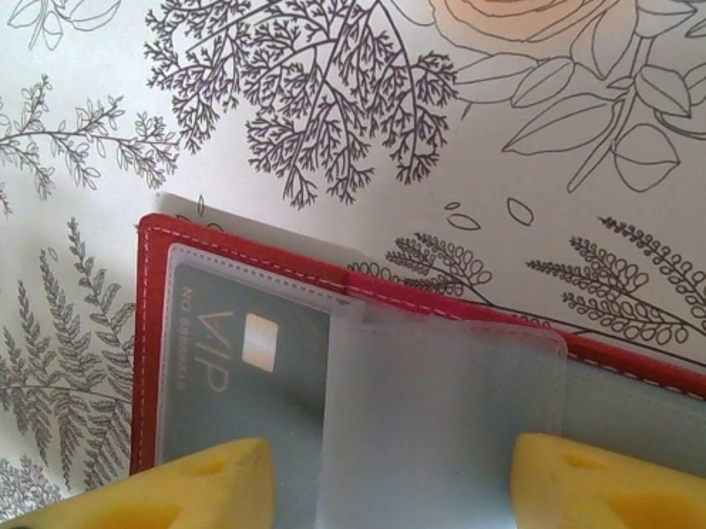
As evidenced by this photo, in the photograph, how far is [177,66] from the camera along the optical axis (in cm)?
12.9

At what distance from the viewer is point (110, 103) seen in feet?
0.473

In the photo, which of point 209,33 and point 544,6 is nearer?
point 544,6

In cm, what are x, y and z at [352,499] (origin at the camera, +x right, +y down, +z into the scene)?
(0.0, 4.3, 10.2)

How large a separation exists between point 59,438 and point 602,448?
16.6cm

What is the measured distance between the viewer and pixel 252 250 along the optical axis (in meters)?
0.121

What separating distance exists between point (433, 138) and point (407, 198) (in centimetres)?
1.2

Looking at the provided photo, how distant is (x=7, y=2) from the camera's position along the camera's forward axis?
0.532 feet

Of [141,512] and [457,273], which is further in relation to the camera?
[457,273]

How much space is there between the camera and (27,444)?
0.195 metres

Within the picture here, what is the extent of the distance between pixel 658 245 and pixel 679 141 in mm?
15

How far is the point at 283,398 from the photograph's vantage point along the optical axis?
117 mm

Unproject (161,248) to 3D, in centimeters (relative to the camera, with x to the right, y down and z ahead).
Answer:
(-4.5, -0.4, 13.3)

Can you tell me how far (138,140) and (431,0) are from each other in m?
0.083

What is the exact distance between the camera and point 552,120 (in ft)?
0.281

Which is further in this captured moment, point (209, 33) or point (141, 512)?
point (209, 33)

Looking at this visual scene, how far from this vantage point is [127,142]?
14.3cm
